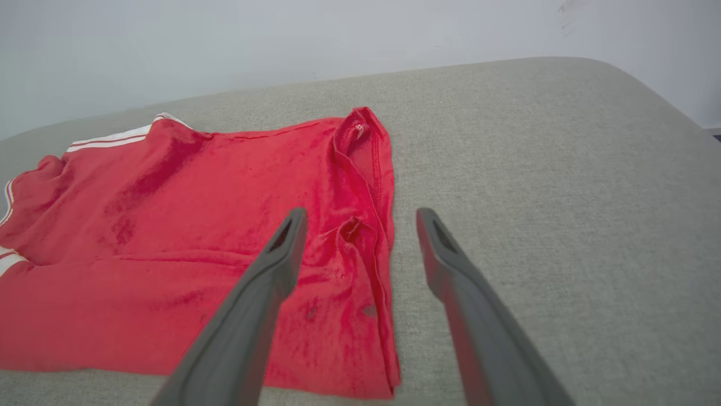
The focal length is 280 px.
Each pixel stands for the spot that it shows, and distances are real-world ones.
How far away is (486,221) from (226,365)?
18.5 cm

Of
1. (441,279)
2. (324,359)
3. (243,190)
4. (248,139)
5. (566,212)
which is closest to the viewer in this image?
(441,279)

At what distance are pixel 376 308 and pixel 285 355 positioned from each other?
57mm

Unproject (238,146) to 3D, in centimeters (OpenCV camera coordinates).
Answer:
(-12.7, -5.6, 29.0)

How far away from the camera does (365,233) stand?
192mm

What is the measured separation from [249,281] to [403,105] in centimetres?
28.5

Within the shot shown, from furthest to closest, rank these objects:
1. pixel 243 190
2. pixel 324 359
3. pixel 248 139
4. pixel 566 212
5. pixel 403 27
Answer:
pixel 403 27, pixel 248 139, pixel 243 190, pixel 566 212, pixel 324 359

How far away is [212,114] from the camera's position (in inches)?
14.28

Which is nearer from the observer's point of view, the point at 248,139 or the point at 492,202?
the point at 492,202

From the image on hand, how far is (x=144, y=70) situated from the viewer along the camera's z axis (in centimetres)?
55.4

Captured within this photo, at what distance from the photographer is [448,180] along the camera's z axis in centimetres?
22.5

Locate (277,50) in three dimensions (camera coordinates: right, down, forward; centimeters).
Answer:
(-15.8, -28.8, 52.8)

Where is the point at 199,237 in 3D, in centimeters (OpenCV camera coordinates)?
(-12.6, 3.0, 21.4)

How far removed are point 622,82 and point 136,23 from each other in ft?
2.549

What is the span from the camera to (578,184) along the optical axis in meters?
0.209

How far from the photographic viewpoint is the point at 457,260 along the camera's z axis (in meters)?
0.080

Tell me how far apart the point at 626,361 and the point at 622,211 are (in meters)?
0.105

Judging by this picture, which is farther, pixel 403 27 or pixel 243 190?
pixel 403 27

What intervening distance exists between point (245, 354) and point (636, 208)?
0.857ft

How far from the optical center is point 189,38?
0.512 metres

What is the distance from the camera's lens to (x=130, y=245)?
0.216m

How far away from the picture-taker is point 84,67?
1.809 feet

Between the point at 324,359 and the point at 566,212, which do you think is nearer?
the point at 324,359
